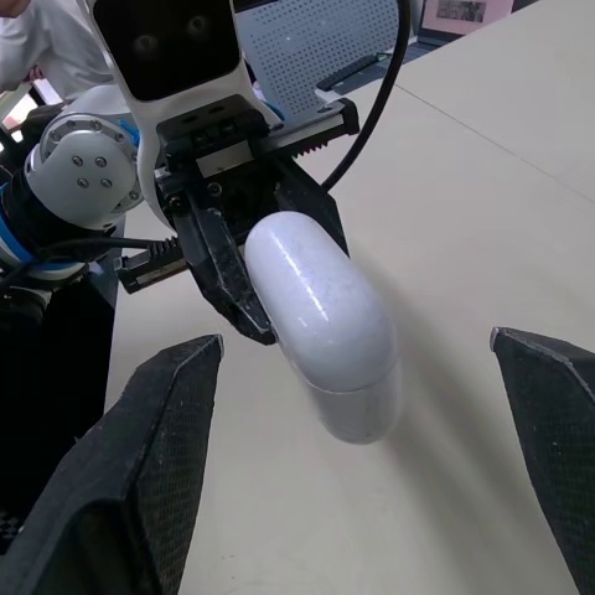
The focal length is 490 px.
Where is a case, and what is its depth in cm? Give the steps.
Position in the image: (325, 324)
Edges: (282, 351), (379, 297)
Apparent size = √((379 − 282)² + (351 − 297)²) = 111 px
Actual size ≈ 2.2 cm
Depth = focal length × actual size / apparent size = 490 × 2.2 / 111 = 9.7 cm
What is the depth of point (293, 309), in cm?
9.4
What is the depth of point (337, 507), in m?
0.242
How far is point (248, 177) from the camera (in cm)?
17.8
